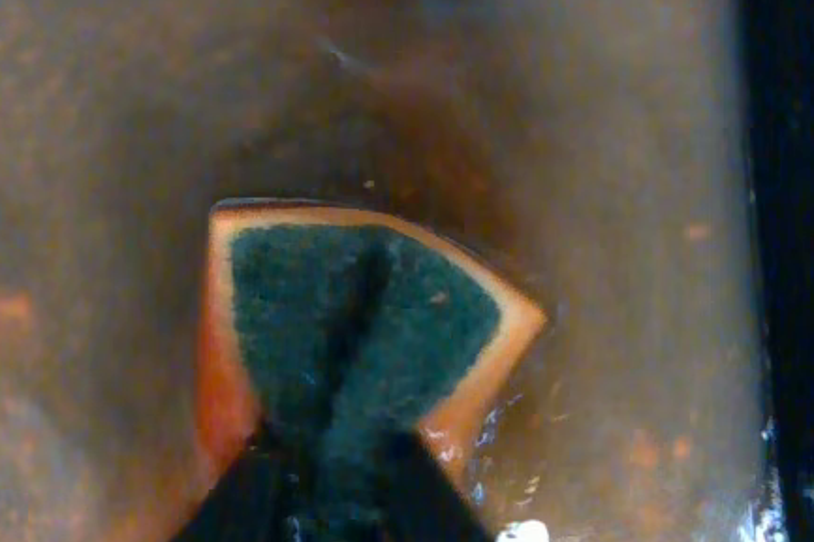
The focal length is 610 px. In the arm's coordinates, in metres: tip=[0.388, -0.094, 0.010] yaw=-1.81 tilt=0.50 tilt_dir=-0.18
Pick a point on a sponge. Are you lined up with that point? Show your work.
Sponge: pixel (367, 311)
Spot straight below the gripper: (328, 443)
Offset right in the image ≈ 0.005 m
Offset up in the image ≈ 0.022 m
Image right, in the arm's axes = (cos(yaw), sin(yaw)) = (cos(-1.81), sin(-1.81)) = (-0.237, -0.972)
Image up, in the arm's axes = (-sin(yaw), cos(yaw)) = (0.972, -0.237)
Move = offset right × image right + offset up × image up = 0.005 × (-0.237, -0.972) + 0.022 × (0.972, -0.237) = (0.020, -0.010) m
New position = tip + move = (0.388, -0.094) + (0.020, -0.010) = (0.408, -0.104) m
Length of the move = √(0.020² + (-0.010)²) = 0.022 m
Lined up (within 0.02 m)? 0.022 ≥ 0.02, so no
